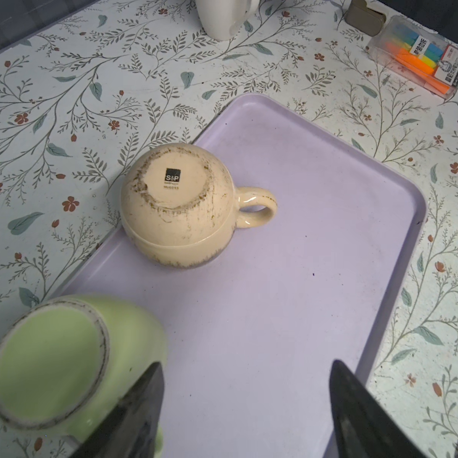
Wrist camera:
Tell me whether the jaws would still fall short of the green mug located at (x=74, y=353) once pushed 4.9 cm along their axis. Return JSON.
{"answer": false}
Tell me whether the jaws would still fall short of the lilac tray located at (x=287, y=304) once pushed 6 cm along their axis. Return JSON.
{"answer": true}
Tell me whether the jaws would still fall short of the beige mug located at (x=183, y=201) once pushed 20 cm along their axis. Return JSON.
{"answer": false}
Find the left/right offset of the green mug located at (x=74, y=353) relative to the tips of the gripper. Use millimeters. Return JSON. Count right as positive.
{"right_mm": -90}
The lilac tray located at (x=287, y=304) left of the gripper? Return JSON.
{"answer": false}
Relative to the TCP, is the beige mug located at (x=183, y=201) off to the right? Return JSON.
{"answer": false}
